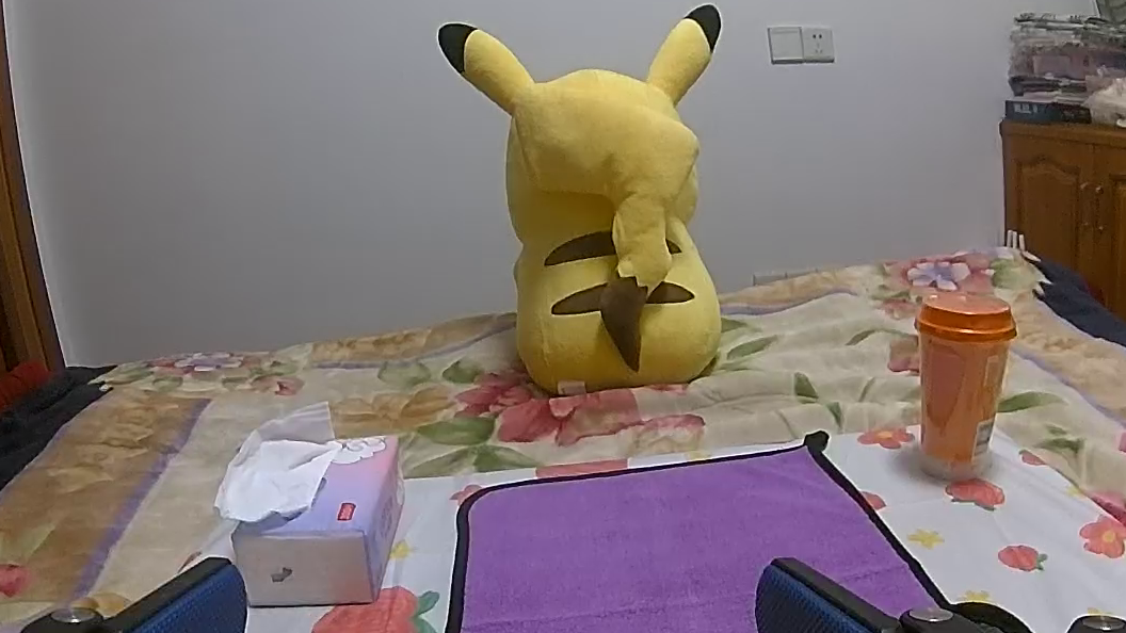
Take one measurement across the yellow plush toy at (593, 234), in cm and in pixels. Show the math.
Physical size ≈ 35.1 cm
Endpoints: (582, 71), (605, 386)
Apparent size = sqrt((605 - 582)^2 + (386 - 71)^2) = 316 px
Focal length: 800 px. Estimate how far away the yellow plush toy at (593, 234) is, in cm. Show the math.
Depth = focal length * physical size / apparent size = 800 * 35.1 / 316 = 88.9 cm
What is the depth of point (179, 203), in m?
1.79
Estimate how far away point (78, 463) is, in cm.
73.8
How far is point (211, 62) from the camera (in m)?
1.69
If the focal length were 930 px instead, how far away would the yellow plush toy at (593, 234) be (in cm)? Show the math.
Depth = focal length * physical size / apparent size = 930 * 35.1 / 316 = 103.3 cm
